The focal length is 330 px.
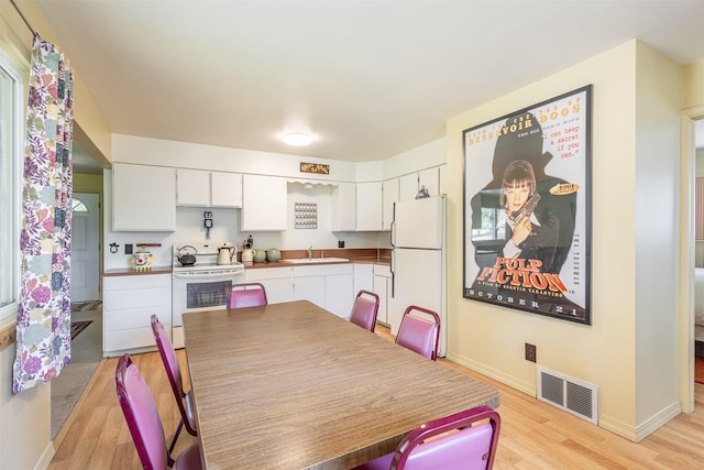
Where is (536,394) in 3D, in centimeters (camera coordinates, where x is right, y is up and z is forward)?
(139, -120, 252)

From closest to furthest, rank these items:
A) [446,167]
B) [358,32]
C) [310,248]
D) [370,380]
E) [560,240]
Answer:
[370,380] → [358,32] → [560,240] → [446,167] → [310,248]

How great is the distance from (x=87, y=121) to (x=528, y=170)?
3428mm

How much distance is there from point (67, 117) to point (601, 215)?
318cm

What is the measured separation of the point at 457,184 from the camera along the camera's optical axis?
320 centimetres

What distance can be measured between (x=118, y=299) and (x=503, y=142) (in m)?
3.98

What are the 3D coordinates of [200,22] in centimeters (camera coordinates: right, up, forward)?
(-81, 114, 180)

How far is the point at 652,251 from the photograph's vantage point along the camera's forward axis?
212 centimetres

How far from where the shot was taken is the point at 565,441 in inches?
79.0

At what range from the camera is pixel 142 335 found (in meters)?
3.54

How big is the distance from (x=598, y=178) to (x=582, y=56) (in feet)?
2.61

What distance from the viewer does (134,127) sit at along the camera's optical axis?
11.4 feet

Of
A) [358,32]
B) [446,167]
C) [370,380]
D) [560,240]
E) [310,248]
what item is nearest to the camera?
[370,380]

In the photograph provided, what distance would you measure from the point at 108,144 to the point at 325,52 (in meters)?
2.84

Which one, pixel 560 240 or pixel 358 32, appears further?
pixel 560 240

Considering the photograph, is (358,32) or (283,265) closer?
(358,32)

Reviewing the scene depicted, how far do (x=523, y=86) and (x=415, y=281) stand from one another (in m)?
2.03

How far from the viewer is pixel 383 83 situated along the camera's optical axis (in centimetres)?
250

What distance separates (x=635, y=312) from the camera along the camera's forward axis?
2.01 metres

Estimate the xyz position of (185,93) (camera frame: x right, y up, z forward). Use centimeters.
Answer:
(-132, 113, 266)

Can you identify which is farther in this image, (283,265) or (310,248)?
(310,248)

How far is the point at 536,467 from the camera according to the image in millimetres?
1800

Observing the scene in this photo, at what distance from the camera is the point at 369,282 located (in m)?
4.71
